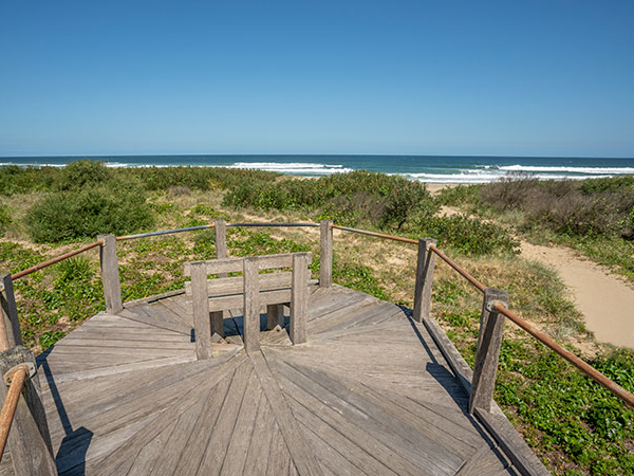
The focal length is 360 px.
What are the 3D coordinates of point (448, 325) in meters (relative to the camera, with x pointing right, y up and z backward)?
(2.37, -1.58, -6.73)

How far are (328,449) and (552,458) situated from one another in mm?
2580

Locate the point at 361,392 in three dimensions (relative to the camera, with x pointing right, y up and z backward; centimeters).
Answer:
(42, -147, -348)

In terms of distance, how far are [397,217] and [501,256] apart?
13.3 feet

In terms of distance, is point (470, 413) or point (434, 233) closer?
point (470, 413)

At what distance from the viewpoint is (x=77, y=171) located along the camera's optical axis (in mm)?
17237

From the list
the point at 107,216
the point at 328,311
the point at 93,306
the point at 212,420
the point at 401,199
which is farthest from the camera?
the point at 401,199

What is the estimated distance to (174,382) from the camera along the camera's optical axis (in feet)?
11.4

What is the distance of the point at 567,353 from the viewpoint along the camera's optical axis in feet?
7.45

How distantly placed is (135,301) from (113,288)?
55 centimetres

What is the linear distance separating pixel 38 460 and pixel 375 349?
130 inches

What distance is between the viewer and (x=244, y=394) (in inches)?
131

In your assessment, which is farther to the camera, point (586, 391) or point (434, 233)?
point (434, 233)

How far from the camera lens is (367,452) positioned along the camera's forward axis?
2.79m

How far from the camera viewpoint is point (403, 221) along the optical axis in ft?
46.1

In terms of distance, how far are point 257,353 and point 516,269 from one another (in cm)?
831

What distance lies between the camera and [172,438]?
2773 millimetres

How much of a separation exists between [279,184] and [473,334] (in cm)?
1279

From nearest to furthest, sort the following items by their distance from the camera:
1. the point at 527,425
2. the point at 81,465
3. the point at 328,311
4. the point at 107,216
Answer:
the point at 81,465, the point at 527,425, the point at 328,311, the point at 107,216

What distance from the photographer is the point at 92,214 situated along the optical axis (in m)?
11.6

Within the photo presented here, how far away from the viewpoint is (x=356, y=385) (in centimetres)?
359

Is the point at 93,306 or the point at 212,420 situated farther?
the point at 93,306

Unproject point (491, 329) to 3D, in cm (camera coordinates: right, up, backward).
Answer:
(140, -74, -302)
